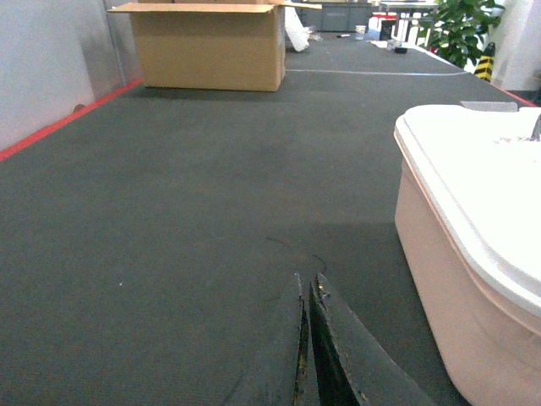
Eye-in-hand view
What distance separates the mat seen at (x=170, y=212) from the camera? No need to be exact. Looks like 0.52 metres.
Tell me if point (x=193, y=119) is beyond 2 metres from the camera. Nope.
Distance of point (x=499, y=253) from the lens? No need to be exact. Somewhere near 0.19 metres.
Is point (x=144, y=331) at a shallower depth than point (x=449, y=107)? Yep.
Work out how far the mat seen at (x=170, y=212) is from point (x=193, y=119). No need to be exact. The distance is about 0.44 metres.
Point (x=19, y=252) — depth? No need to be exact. Its depth is about 0.44 metres.
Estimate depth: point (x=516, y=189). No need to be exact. Depth: 0.25 metres.
